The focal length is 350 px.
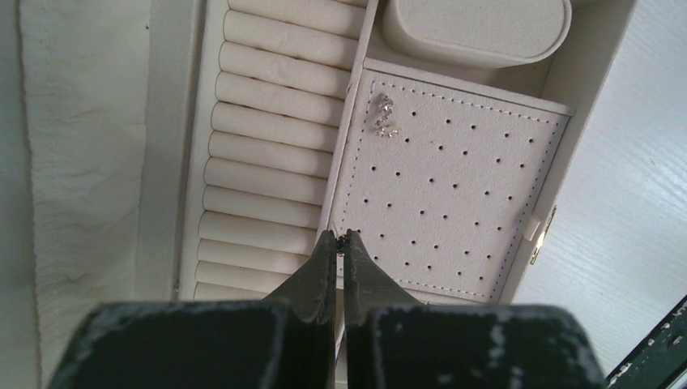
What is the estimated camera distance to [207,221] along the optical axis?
6.87 inches

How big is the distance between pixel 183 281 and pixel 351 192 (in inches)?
3.78

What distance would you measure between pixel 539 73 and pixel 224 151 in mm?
166

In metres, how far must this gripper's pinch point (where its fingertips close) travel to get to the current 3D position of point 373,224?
0.028

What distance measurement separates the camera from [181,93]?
148mm

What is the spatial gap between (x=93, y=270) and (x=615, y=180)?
315 mm

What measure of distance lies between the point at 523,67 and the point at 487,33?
0.056 meters

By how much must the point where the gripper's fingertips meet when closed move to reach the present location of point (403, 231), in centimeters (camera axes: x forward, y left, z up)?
(2.4, -3.1, 0.0)

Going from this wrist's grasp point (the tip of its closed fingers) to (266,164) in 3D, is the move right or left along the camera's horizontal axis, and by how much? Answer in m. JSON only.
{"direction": "left", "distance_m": 0.036}

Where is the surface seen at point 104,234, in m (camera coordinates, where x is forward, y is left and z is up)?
(0.139, 0.097, -0.016)

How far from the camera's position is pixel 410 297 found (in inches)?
3.20

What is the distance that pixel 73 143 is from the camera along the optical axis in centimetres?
11.5

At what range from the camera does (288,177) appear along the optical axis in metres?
0.171

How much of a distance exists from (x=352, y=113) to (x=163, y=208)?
3.89 inches

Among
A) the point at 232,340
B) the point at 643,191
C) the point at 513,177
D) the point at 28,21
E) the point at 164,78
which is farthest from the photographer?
the point at 643,191

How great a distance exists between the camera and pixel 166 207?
16.3 centimetres

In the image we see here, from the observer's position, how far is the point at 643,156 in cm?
24.1

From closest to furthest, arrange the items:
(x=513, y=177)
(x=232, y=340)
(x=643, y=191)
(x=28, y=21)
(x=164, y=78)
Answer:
(x=232, y=340), (x=28, y=21), (x=164, y=78), (x=513, y=177), (x=643, y=191)

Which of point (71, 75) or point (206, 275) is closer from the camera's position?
point (71, 75)

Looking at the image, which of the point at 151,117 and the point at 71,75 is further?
the point at 151,117

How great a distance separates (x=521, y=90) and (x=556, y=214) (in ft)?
0.375

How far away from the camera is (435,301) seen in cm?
18.2

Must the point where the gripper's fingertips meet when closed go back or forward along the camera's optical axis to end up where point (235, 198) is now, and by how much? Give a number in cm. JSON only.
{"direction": "forward", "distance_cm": 2.4}

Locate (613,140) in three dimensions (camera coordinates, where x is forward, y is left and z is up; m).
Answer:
(0.237, -0.185, 0.038)

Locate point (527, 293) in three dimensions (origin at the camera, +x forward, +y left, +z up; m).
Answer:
(0.271, -0.143, -0.077)

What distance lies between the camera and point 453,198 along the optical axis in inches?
6.65
